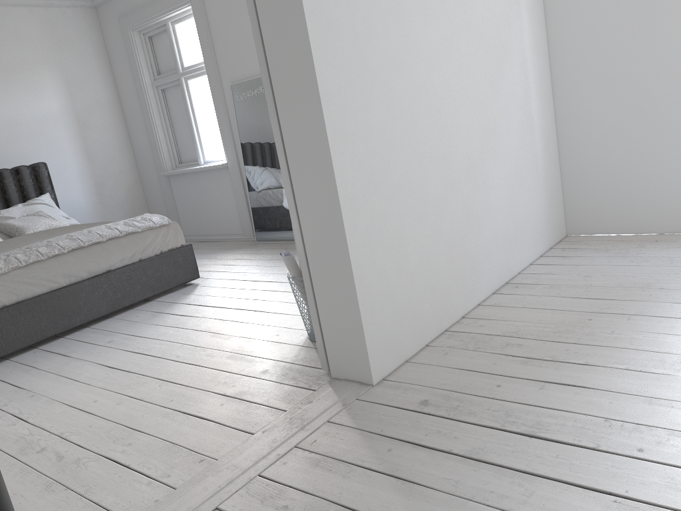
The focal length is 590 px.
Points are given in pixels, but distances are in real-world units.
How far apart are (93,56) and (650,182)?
5.85m

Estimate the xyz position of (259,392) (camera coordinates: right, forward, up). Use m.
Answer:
(-0.34, 2.50, -0.59)

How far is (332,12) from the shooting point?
85.2 inches

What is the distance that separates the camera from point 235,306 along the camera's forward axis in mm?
3838

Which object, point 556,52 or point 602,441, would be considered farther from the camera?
point 556,52

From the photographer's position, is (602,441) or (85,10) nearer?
(602,441)

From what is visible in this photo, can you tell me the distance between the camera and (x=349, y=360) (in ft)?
7.93

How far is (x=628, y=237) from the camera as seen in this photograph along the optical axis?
372 centimetres

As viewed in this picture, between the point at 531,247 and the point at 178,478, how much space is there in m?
2.46

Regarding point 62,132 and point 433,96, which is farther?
point 62,132

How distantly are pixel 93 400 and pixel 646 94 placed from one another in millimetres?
3465

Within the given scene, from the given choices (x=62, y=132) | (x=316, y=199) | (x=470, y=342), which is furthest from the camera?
(x=62, y=132)

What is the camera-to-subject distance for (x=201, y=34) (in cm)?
569

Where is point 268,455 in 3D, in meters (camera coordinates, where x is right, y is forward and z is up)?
(-0.25, 2.00, -0.69)

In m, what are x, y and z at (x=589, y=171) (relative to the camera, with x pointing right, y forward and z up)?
(1.61, 3.82, 0.53)

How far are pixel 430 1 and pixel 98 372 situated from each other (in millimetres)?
2487

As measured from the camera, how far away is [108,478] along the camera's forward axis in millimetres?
2055

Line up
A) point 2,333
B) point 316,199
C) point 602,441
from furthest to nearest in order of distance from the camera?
point 2,333 > point 316,199 > point 602,441

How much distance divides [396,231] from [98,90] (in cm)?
544

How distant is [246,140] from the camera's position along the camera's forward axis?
5.66 m

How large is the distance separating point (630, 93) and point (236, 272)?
3087 mm

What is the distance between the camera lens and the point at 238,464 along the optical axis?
198cm

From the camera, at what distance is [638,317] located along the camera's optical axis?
2.53m
